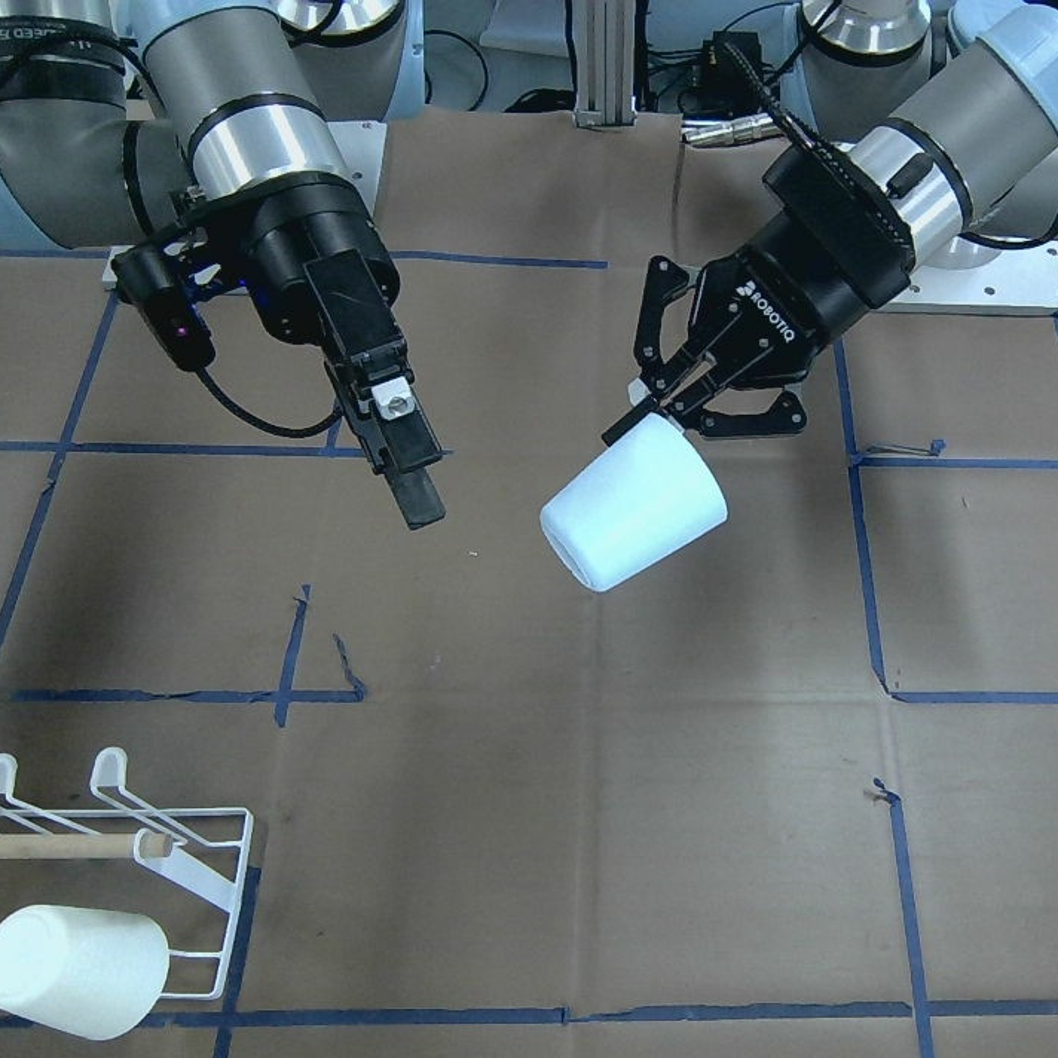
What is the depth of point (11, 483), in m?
0.931
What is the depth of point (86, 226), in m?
0.642
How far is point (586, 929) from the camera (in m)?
0.765
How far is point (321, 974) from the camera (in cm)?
74.0
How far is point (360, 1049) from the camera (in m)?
0.717
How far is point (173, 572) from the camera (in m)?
0.897
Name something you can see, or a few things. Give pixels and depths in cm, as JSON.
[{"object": "wooden rack rod", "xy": [138, 843], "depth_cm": 60.7}]
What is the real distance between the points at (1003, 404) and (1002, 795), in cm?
40.0
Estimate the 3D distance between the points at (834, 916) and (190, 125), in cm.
66.5
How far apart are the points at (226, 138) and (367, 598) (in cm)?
44.3
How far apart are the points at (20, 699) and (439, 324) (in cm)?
49.6
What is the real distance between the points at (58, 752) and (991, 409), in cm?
87.8
